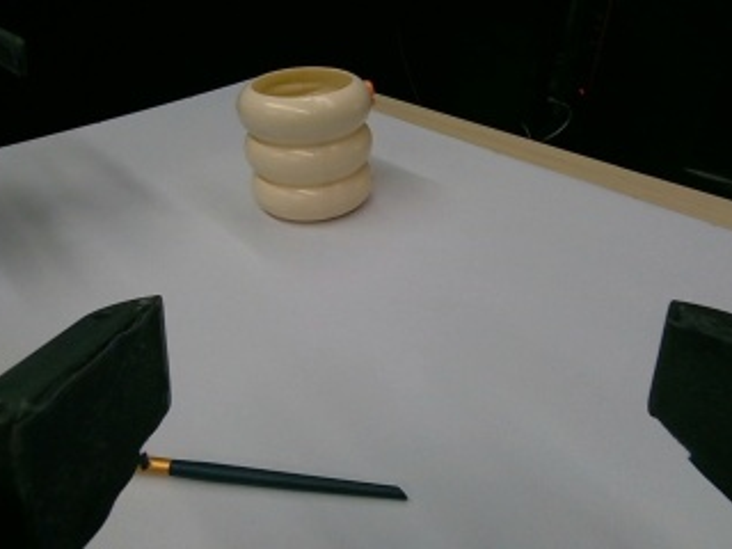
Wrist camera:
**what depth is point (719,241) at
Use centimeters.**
36.7 centimeters

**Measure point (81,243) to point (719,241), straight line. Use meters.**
0.484 meters

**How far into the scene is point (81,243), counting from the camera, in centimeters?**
38.6 centimeters

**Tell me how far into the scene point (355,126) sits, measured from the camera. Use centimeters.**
37.0 centimeters

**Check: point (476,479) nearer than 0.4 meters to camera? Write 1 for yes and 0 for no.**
1

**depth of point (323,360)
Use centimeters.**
28.2 centimeters

